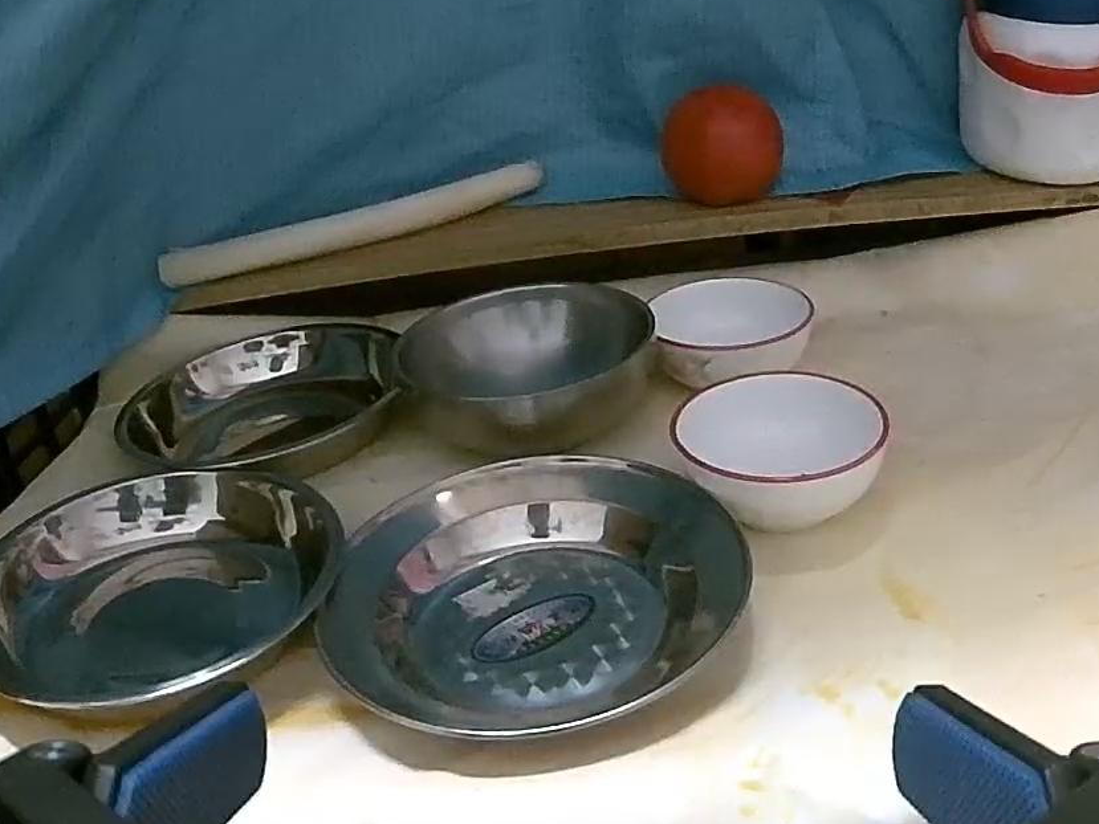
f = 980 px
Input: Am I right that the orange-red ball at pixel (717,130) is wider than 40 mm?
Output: Yes.
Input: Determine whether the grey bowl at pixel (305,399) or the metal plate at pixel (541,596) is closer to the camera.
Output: The metal plate.
